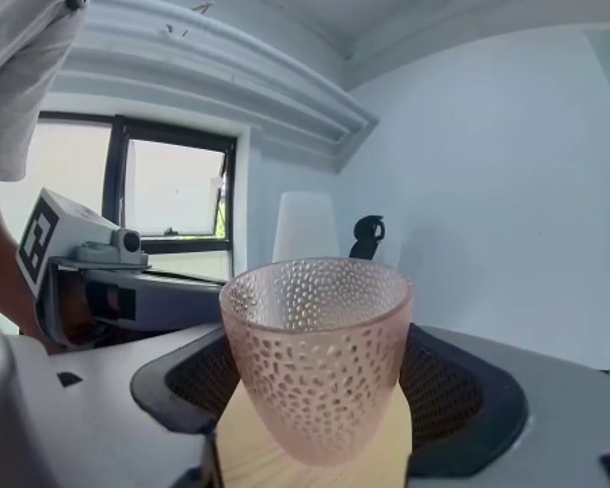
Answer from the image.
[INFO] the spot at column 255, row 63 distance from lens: 0.934 metres.
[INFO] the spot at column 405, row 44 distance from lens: 1.260 metres.
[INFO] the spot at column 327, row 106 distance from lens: 1.364 metres.
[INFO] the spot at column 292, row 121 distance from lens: 1.596 metres.
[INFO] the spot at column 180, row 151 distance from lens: 1.426 metres.
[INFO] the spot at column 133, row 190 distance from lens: 1.281 metres.
